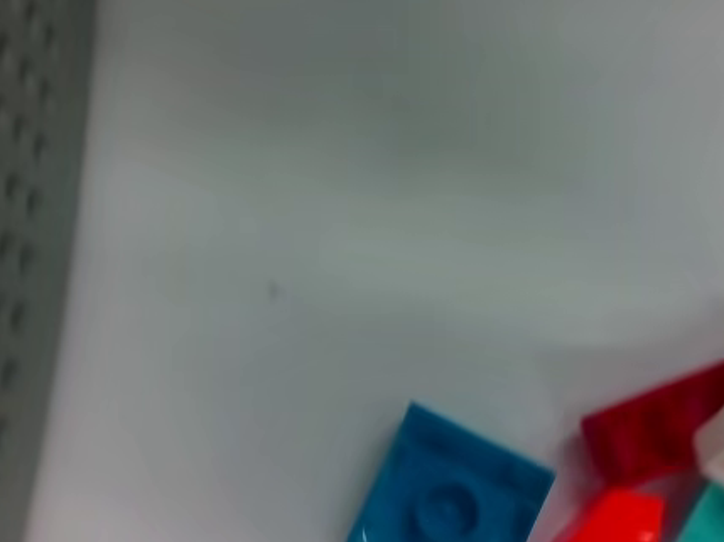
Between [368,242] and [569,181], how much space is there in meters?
0.04

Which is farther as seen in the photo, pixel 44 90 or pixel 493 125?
pixel 493 125

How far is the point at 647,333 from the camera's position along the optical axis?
214mm

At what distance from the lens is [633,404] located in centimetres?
20.3

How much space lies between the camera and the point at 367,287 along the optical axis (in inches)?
8.52

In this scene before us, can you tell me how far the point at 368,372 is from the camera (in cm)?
21.3

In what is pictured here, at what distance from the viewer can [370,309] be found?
0.22 m

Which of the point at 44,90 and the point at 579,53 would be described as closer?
the point at 44,90

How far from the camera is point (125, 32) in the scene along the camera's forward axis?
225 mm

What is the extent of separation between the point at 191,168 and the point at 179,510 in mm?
72

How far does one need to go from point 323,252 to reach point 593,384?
0.204 feet

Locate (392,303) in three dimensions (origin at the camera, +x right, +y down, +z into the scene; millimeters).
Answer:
(6, 7, 216)

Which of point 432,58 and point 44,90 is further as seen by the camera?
point 432,58

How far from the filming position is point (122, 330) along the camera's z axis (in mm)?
215

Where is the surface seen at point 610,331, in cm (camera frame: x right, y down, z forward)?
(5.1, 1.3, 21.4)

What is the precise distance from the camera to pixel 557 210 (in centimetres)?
21.9

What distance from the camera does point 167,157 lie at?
22.1 centimetres

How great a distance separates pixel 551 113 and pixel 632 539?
0.09 metres

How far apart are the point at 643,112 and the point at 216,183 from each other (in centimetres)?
9.2

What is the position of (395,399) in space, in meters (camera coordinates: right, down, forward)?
(0.007, 0.027, 0.212)

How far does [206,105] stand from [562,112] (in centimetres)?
7.7
